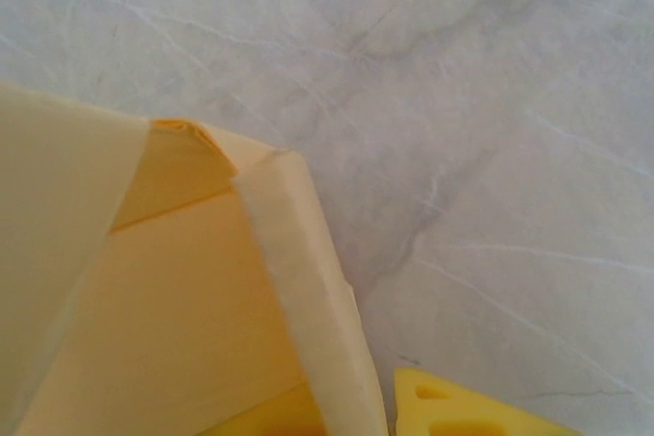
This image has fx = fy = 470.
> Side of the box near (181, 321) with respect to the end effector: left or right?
left
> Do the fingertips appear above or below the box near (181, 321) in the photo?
below
